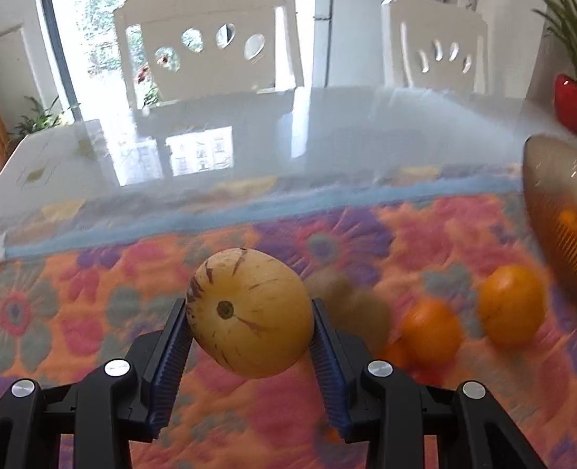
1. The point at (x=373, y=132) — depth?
40cm
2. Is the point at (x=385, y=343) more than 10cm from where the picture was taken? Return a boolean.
true
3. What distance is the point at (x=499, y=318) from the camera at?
18cm
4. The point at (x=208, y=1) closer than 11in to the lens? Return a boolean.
false
